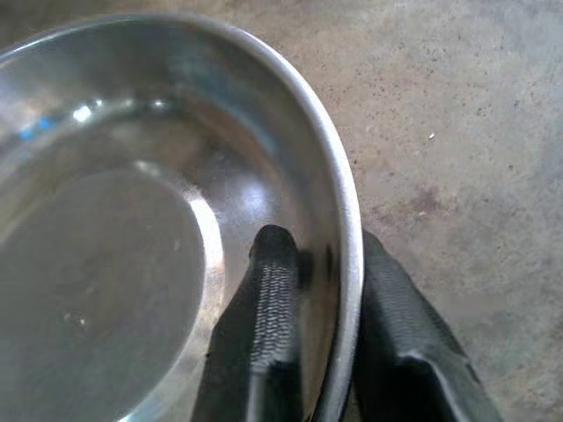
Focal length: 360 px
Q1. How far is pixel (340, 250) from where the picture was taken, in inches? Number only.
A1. 3.0

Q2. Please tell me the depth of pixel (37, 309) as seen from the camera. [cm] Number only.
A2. 12.5

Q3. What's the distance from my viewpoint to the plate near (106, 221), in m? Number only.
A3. 0.136

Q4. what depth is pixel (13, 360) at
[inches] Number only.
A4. 4.7

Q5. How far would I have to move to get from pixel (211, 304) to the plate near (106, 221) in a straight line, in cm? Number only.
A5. 5.6

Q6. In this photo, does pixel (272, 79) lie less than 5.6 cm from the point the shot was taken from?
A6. no

